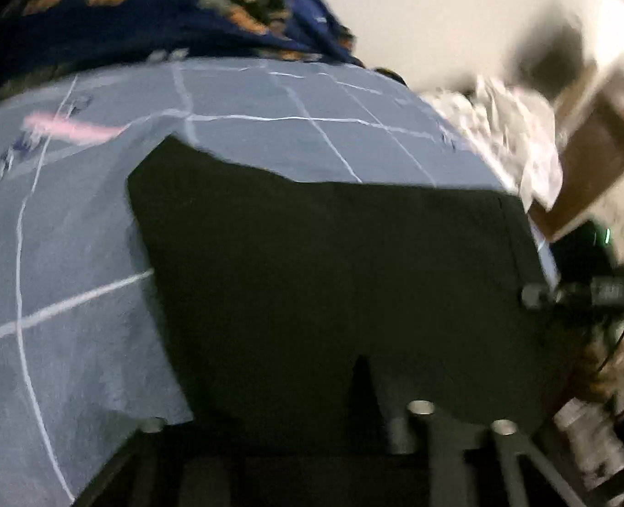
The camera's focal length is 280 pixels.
> Report the depth value at the spot at pixel (438, 345). (Unit: cm) Leave out the unit.
14.0
> Work out how far the spot at pixel (316, 446) is from the camera's viewpoint. (Unit: cm) Leave out the unit.
8.9
> Estimate depth: the spot at pixel (324, 361). (Unit: cm) Leave out the unit.
11.2
> How big is the depth gap between the spot at pixel (518, 188) and the spot at pixel (306, 239)? (Unit: cm) Leave out the unit.
60.7
> From this vantage point, how far off is the spot at pixel (446, 317)? (Unit: cm) Leave out the unit.
15.4
> distance camera the spot at pixel (336, 242)
(Unit: cm) Leave out the unit.
15.5
> The spot at pixel (336, 242) is how far from the spot at pixel (324, 361)? (Unit: cm) Leave out the unit.
6.7
